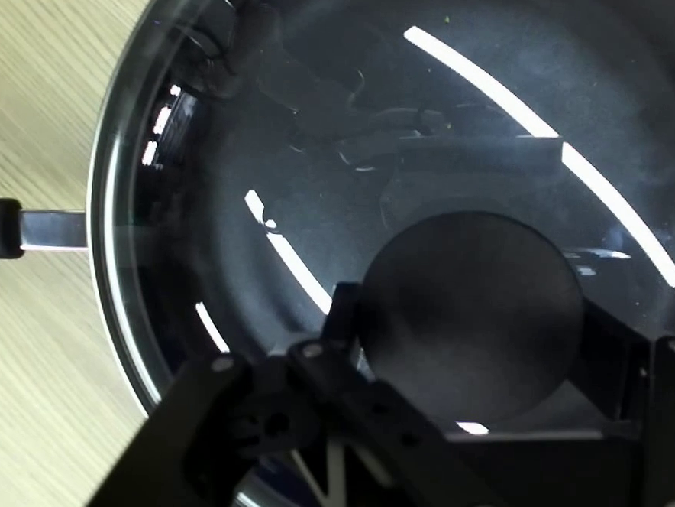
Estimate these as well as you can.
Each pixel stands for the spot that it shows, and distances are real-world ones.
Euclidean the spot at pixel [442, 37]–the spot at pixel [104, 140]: 15 cm
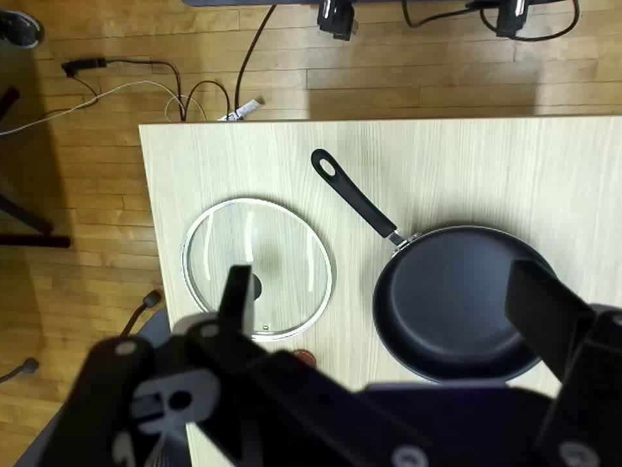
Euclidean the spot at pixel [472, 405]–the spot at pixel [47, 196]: 219 cm
